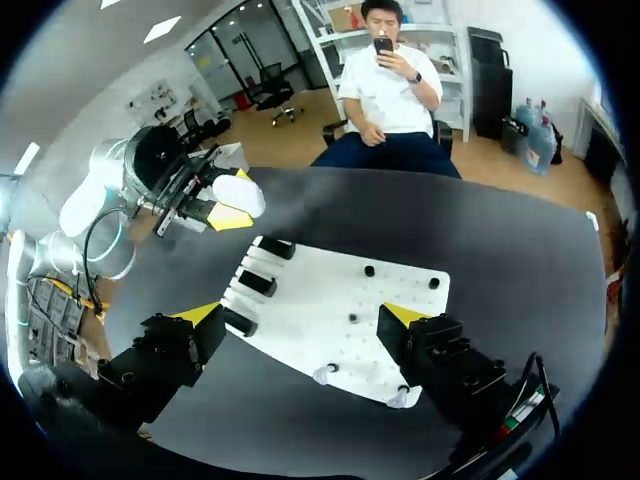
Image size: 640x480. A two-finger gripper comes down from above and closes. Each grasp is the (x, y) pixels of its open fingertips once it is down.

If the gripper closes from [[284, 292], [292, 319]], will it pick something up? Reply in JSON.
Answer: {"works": false, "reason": "finger_hits_object"}

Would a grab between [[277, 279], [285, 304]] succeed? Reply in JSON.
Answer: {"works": true}

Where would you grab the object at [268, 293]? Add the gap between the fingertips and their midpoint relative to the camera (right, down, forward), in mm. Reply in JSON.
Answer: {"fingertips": [[262, 290], [292, 296]], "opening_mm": 47, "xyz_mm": [-41, 78, 266]}

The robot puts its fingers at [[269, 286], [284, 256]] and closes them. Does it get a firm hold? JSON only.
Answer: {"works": false, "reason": "finger_hits_object"}

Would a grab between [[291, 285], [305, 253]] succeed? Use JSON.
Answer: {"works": false, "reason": "misses"}

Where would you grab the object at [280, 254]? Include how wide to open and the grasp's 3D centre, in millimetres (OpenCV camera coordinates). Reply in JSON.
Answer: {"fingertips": [[273, 262], [286, 238]], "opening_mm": 44, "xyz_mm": [-41, 25, 311]}

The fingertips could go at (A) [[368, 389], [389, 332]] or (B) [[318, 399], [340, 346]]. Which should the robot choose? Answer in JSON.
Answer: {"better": "B", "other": "misses"}

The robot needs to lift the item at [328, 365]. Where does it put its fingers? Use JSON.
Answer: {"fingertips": [[316, 363], [344, 382]]}

